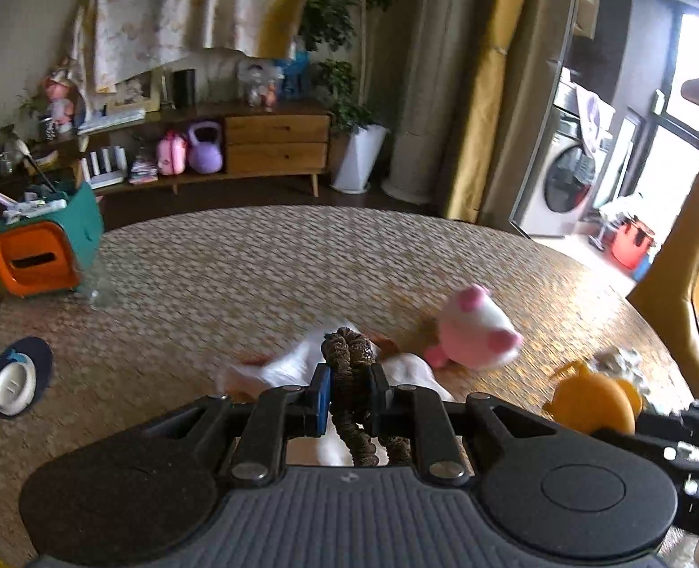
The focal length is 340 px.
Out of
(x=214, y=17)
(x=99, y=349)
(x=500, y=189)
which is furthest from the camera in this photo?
(x=500, y=189)

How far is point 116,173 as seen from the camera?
1.396 metres

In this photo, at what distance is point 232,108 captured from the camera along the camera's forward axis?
1427 millimetres

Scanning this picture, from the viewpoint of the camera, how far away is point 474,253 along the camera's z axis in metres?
0.630

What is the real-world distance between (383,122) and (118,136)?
1.450 m

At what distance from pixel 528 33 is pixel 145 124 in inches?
73.38

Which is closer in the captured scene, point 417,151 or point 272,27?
point 272,27

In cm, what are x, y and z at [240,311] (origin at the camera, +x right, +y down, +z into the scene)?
(-14.8, 3.7, 44.1)

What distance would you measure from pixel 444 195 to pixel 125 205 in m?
1.727

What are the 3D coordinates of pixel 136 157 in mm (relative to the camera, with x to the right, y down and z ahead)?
(-1096, -658, 1397)

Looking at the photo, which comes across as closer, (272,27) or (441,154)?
(272,27)

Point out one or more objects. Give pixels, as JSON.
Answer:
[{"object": "brown braided rope", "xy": [347, 352]}]

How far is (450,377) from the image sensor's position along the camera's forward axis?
0.399 metres

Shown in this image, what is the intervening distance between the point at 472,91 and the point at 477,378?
1446mm

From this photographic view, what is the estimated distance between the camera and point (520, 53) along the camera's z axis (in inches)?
45.99

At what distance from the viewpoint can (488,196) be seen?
1.662 metres

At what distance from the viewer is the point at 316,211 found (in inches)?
26.35

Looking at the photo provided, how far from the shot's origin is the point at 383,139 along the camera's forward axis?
178.1 cm
